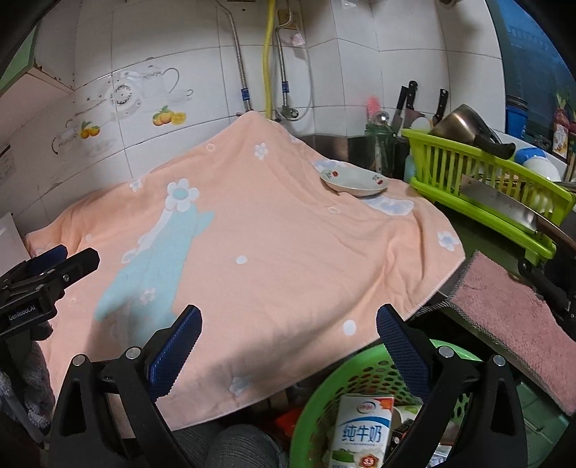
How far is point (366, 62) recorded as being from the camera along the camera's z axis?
0.538 m

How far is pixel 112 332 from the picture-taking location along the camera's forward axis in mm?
236

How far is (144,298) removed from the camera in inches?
11.57

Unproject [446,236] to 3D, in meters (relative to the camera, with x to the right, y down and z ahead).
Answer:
(0.269, -0.014, 0.303)

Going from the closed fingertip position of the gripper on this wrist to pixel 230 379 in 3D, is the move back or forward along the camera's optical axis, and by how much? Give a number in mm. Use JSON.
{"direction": "forward", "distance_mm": 99}

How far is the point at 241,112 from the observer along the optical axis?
587mm

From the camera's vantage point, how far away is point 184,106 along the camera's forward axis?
487 millimetres

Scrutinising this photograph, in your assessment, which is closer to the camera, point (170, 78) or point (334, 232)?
point (334, 232)

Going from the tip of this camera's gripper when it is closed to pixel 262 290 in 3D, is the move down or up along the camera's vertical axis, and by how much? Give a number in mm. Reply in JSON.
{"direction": "down", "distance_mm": 24}

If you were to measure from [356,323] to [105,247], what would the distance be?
619 millimetres

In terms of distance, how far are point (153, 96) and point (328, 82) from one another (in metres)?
0.543

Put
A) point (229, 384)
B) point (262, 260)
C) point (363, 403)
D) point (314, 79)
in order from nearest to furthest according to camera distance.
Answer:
point (363, 403) < point (229, 384) < point (262, 260) < point (314, 79)

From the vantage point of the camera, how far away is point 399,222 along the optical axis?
0.341 metres

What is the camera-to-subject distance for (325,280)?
294 mm

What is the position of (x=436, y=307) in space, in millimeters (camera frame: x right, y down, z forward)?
(213, 89, 255)

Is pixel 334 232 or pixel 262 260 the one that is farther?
pixel 334 232

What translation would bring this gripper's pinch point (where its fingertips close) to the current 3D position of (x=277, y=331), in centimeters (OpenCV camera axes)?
(-1.2, 6.3, 11.4)

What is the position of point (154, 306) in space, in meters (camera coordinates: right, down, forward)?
(-0.198, 0.092, 0.279)

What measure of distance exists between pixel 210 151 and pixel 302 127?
35.4cm

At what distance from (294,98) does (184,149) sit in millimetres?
402

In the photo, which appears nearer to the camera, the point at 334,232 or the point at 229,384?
the point at 229,384

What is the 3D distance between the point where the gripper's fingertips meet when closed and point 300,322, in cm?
13.8

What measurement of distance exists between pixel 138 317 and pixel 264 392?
21.3cm

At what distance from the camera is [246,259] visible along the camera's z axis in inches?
13.94

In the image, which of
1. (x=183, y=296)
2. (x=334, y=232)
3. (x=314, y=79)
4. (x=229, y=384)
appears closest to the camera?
(x=229, y=384)

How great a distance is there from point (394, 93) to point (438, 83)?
18.7 cm

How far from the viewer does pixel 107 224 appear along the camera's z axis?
18.44 inches
